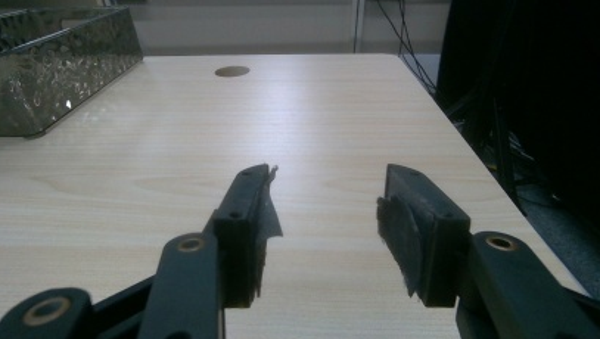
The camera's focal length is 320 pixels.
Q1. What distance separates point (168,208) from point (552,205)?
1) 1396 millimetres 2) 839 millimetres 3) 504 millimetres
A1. 1

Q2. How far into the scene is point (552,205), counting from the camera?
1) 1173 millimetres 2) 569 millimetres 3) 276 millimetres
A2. 1

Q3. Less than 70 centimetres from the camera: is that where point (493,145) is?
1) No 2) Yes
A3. 1

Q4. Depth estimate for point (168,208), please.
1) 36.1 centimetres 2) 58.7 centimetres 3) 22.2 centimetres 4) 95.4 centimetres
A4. 3

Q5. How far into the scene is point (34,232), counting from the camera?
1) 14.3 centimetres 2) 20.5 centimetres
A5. 2

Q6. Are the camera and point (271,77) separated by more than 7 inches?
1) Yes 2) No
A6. 1

